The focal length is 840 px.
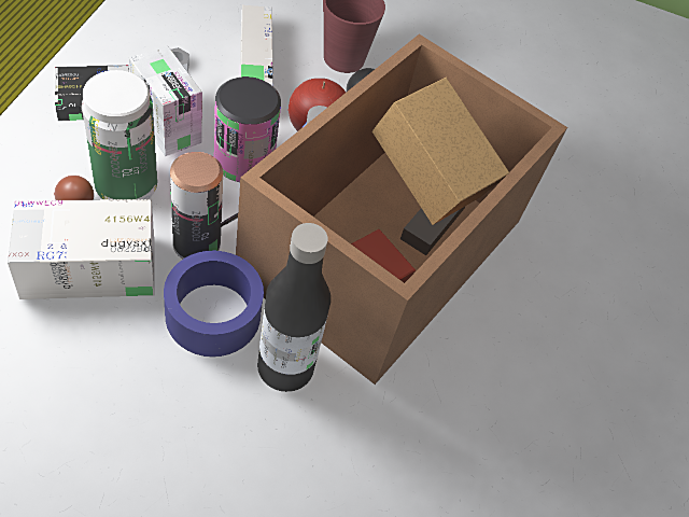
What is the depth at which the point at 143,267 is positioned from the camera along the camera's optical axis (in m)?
0.862

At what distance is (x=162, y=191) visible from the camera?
989 mm

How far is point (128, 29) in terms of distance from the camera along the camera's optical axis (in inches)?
44.71

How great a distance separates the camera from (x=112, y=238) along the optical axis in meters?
0.859

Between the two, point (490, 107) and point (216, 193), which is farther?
point (490, 107)

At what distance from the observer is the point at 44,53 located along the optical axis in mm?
2193

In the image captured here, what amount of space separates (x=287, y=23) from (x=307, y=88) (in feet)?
0.696

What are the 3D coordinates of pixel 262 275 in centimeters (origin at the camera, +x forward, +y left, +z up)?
(89.5, 8.8, -1.8)

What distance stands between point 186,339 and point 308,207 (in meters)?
0.213

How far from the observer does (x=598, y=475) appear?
863 millimetres

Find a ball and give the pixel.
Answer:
(73, 189)

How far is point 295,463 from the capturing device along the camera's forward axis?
82.4cm

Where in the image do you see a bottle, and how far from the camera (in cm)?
(295, 313), 74.6 cm

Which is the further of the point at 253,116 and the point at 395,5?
the point at 395,5

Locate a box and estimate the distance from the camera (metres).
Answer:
(82, 249), 0.846 metres

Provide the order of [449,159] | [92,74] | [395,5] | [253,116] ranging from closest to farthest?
1. [449,159]
2. [253,116]
3. [92,74]
4. [395,5]

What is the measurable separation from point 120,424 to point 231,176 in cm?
32.9

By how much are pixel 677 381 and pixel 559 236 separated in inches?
8.66

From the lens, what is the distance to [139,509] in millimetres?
777

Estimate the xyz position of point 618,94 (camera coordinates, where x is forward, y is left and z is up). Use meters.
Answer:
(1.204, -0.393, 0.236)
